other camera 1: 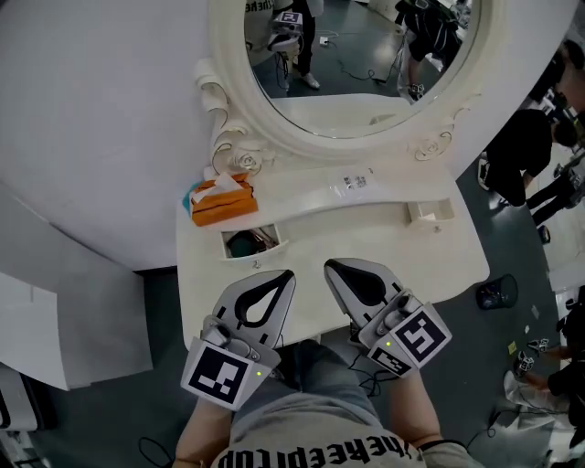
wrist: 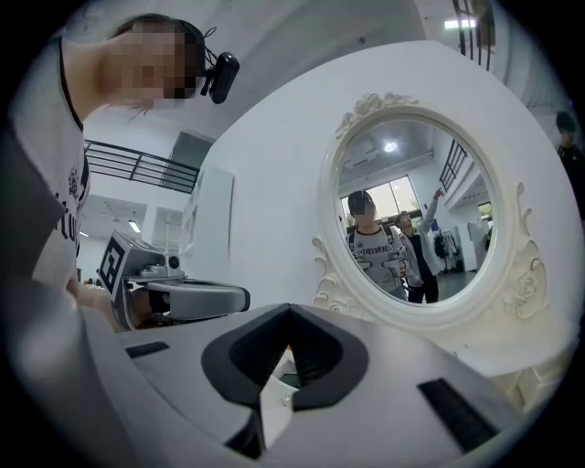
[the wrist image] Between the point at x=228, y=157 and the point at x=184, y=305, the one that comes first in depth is the point at x=184, y=305.
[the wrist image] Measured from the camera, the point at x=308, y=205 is 0.514 meters away.
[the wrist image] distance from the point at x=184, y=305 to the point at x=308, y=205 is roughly 0.477 meters
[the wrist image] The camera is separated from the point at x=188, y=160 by 3.069 meters.
